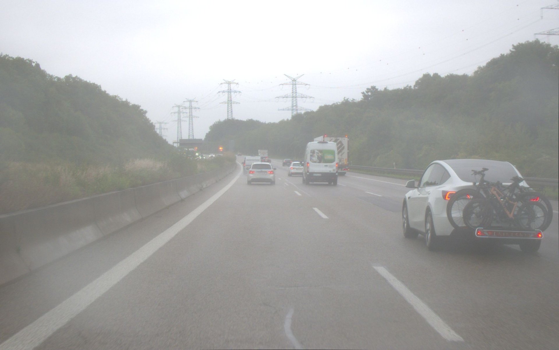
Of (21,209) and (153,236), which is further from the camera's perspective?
(153,236)

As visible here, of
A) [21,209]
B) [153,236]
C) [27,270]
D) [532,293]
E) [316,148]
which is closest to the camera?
[27,270]

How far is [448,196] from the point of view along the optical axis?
14842mm

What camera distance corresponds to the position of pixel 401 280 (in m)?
13.3

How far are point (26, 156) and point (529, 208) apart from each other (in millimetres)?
7643

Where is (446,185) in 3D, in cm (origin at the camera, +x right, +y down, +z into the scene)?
(256, 21, 1509)

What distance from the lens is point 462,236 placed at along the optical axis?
15.3 meters

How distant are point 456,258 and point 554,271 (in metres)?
1.45

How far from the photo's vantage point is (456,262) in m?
15.0

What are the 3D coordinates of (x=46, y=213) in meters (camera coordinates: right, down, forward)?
(-3.30, 0.59, 14.27)

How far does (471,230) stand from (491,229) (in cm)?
30

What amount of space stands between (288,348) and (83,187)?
11.6 metres

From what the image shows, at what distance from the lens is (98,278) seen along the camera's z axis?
13.1 m

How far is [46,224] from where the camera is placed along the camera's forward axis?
14.2 metres

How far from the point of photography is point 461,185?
1501 centimetres

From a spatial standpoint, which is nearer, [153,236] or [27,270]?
[27,270]

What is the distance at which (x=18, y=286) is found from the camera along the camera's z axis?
38.7 ft

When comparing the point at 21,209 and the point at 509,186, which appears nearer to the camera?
the point at 21,209

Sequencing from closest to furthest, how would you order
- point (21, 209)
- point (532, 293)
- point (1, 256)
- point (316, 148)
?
point (1, 256)
point (21, 209)
point (532, 293)
point (316, 148)

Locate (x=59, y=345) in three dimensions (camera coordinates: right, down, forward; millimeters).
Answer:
(-1809, 1428, 8275)

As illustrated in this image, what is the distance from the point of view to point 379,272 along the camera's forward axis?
14133 mm

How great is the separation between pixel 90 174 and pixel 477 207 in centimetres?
1052

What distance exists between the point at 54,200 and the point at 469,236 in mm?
6295
